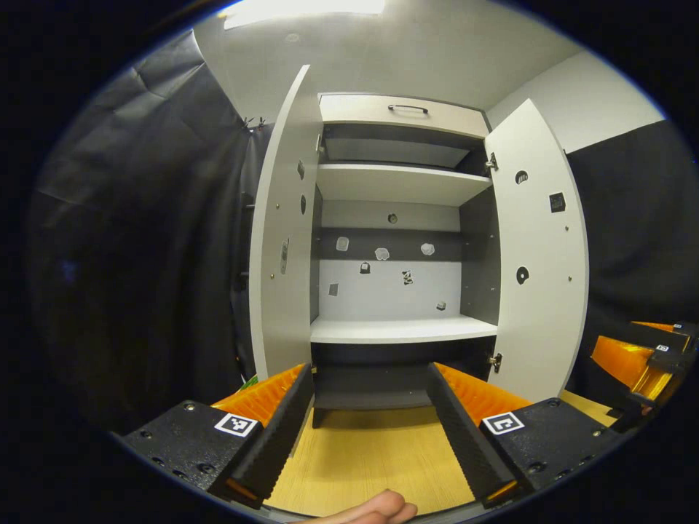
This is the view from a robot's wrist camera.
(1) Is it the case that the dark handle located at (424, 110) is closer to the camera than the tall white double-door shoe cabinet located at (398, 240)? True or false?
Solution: True.
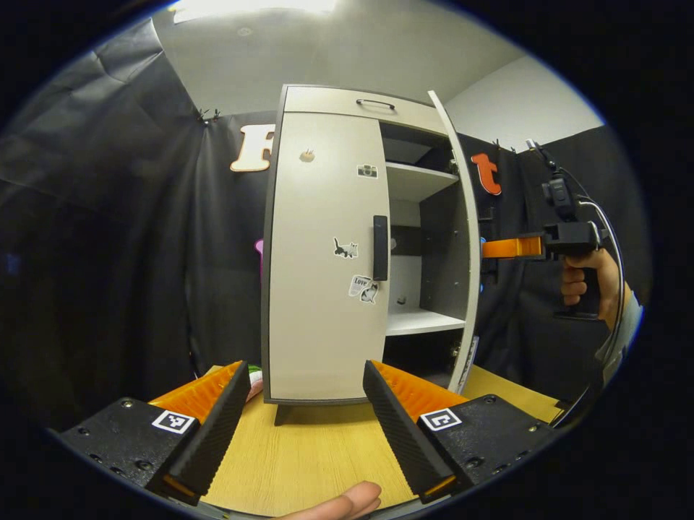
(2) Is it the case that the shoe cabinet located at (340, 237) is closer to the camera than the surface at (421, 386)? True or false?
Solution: False.
